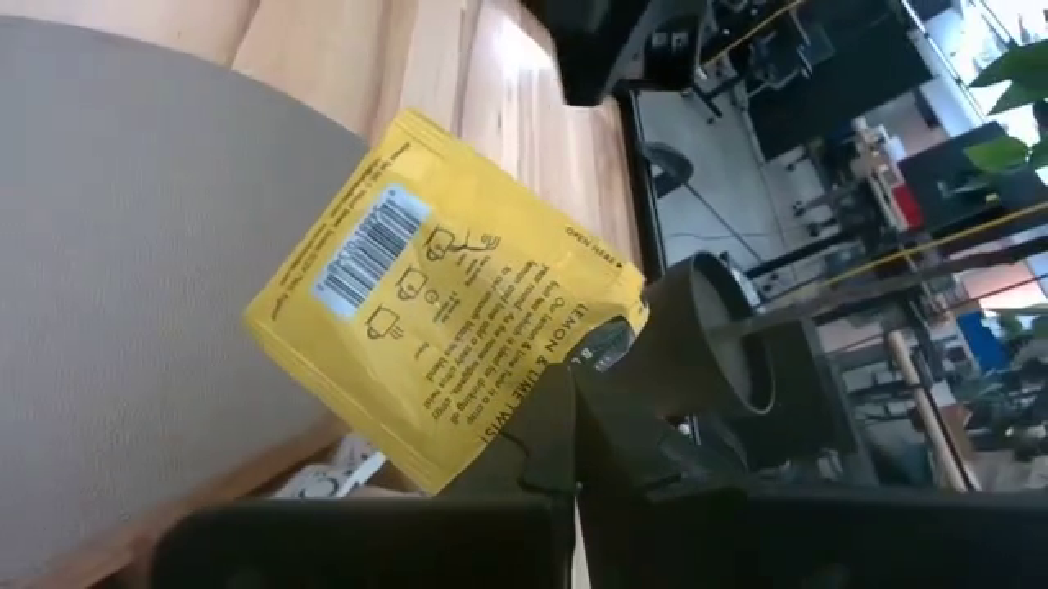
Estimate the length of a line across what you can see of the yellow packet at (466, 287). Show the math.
Actual size ≈ 6.3 cm
Edges: (354, 428), (538, 198)
Apparent size = √((538 - 354)² + (428 - 198)²) = 295 px
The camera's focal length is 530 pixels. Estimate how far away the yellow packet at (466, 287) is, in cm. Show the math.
Distance = focal length × actual size / apparent size = 530 × 6.3 / 295 = 11.3 cm
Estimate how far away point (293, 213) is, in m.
0.256
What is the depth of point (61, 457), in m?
0.162
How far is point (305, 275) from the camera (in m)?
0.116
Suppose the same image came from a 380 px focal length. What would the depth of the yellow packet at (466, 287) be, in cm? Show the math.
Distance = focal length × actual size / apparent size = 380 × 6.3 / 295 = 8.1 cm
